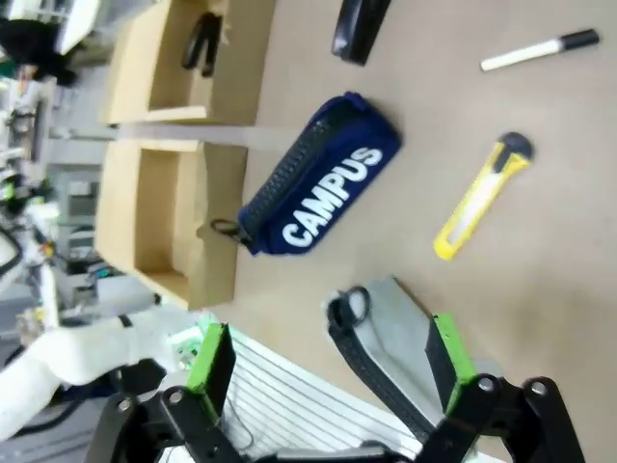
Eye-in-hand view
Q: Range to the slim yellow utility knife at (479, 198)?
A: 31.2 cm
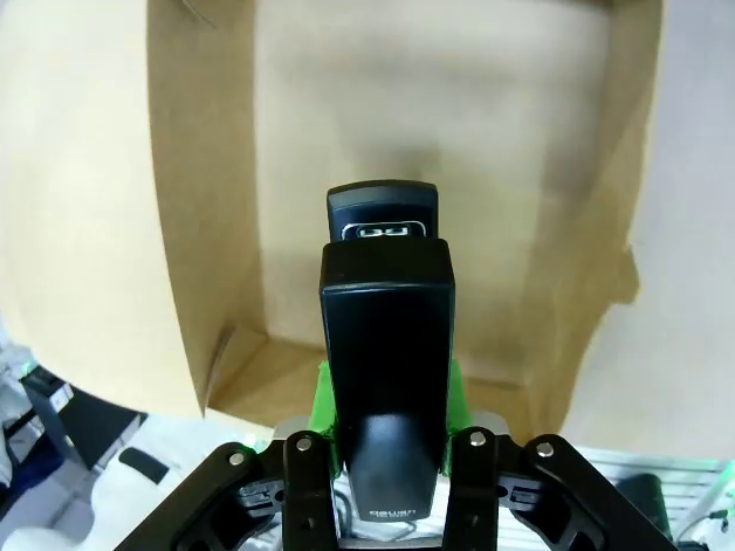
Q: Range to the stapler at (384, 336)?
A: 9.5 cm
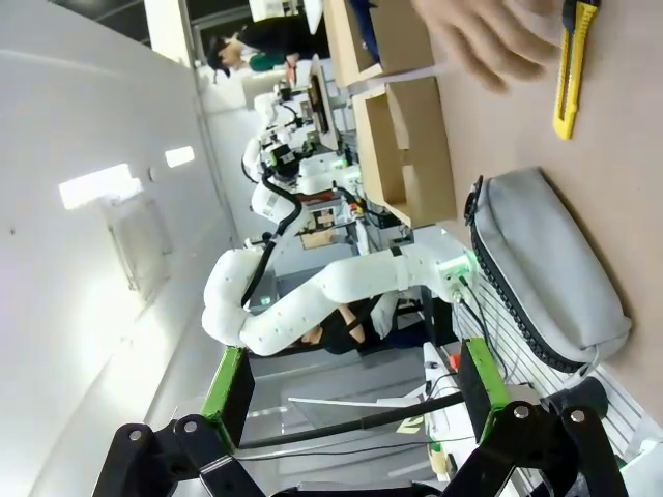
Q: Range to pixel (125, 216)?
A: 280.5 cm
